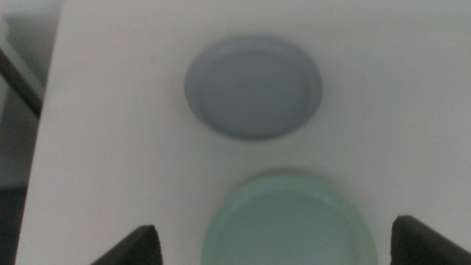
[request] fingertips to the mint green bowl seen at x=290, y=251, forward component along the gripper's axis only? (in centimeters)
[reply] Around 25cm to go.
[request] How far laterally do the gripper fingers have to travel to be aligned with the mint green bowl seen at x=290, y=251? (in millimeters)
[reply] For the mint green bowl seen at x=290, y=251: 22mm right.
